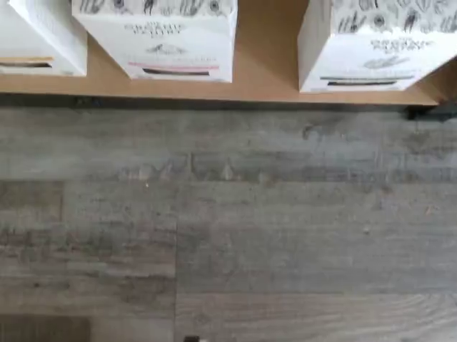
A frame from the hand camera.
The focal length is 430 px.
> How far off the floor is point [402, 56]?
~20.4 cm.
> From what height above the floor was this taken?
~56.7 cm.
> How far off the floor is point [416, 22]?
~25.7 cm.
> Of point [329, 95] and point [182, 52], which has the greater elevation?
Point [182, 52].
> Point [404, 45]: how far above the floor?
~23.1 cm.
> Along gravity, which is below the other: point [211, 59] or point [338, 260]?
Point [338, 260].
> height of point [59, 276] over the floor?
~0.0 cm.
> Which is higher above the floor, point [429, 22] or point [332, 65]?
Point [429, 22].
